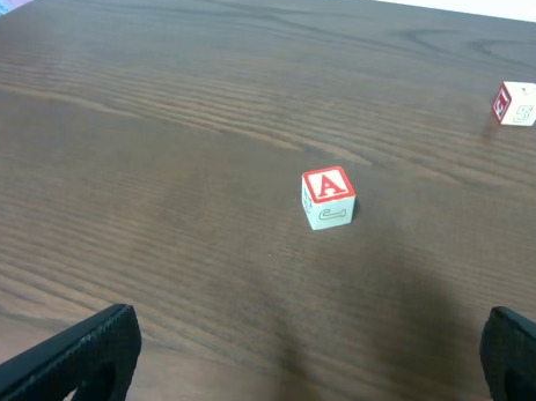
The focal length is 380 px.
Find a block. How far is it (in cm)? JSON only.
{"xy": [329, 193], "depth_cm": 25.3}
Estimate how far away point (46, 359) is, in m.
0.07
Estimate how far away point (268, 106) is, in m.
0.36
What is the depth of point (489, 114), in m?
0.37
